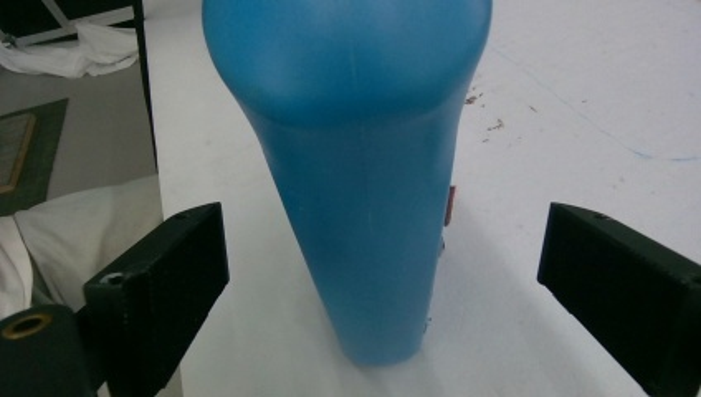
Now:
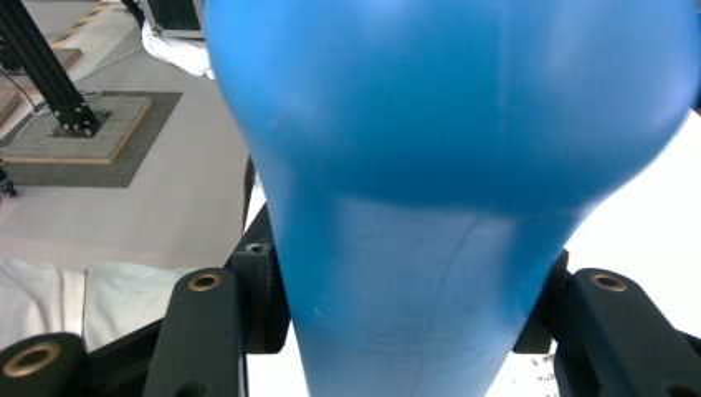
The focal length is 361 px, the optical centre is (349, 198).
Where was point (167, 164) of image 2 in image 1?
[80, 169]
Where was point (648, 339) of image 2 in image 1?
on the gripper
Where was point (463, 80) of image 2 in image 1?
out of view
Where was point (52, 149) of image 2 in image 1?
out of view
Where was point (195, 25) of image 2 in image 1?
[52, 25]
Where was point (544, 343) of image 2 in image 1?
on the gripper
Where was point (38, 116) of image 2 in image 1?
out of view
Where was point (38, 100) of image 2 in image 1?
out of view
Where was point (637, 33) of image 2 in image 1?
out of view
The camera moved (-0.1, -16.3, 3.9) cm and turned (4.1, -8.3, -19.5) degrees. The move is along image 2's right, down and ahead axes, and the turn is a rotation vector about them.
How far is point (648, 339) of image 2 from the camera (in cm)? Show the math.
Match in image 1: it moves with the camera, so can't triangulate
Estimated depth ~ 5.4 cm
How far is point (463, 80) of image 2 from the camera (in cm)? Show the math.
Match in image 1: out of view, so can't triangulate
Estimated depth ~ 3.6 cm
